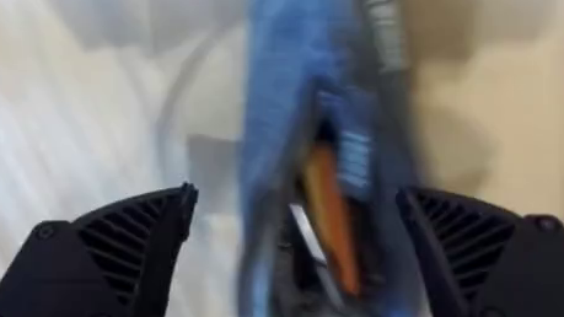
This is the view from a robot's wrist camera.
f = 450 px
**Question:** Camera distance of the orange pen? If it isn't there, say "NOT_FOUND".
**Answer:** 25.5 cm

**Question:** Give me the range from the camera to the surface at 559,21.
**Answer:** 25.2 cm

